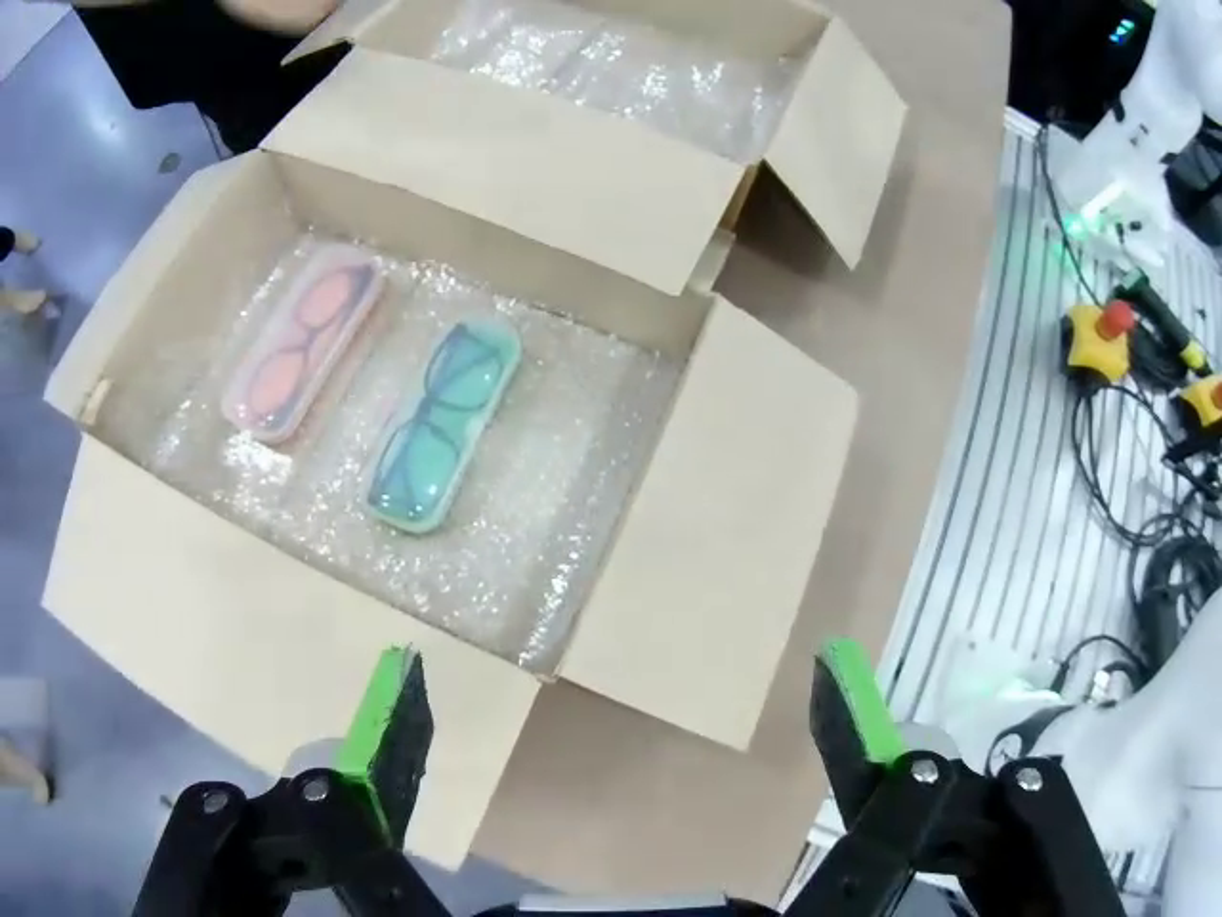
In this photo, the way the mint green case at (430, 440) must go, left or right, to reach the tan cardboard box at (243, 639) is left.
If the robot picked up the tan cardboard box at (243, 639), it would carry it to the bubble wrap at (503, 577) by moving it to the right in the frame.
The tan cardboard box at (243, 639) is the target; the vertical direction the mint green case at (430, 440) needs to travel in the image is down.
